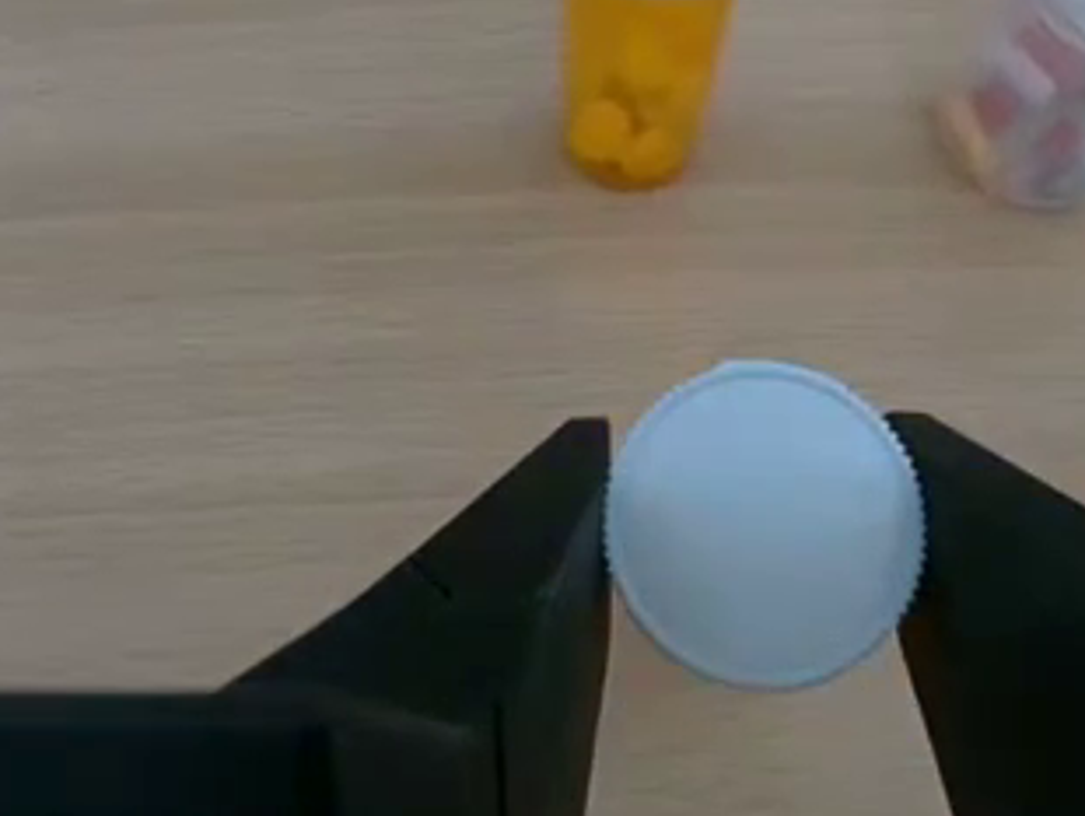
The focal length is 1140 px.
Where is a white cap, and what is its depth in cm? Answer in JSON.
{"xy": [761, 506], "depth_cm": 9.3}
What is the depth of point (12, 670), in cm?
14.8
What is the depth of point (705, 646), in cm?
9.0
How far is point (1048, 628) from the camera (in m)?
0.070
